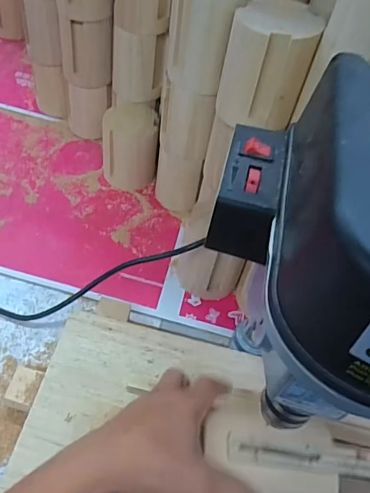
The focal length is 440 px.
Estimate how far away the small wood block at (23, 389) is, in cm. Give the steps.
Opposite edges: (31, 368), (14, 408)
Real size ≈ 4.5 cm
Size in pixels = √((31 - 14)² + (408 - 368)²) = 43 px
Distance from the camera = focal length × real size / size in pixels = 440 × 4.5 / 43 = 46.0 cm
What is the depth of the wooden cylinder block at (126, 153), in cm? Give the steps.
Opposite edges: (130, 103), (130, 192)
Real size ≈ 13.0 cm
Size in pixels = 192 - 103 = 89 px
Distance from the camera = focal length × real size / size in pixels = 440 × 13.0 / 89 = 64.3 cm
